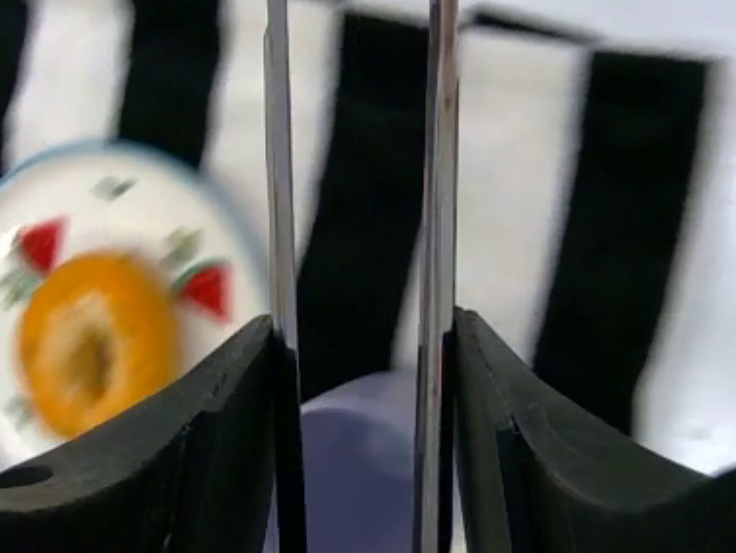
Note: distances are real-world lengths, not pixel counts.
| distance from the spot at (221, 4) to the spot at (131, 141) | 3.4 inches |
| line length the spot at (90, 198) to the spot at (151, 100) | 2.5 inches |
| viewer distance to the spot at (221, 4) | 14.6 inches |
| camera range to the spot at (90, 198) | 16.2 inches |
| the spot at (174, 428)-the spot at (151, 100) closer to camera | The spot at (174, 428) |
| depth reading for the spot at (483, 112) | 13.4 inches |
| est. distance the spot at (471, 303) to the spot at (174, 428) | 10.9 inches |
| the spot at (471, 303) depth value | 14.1 inches |
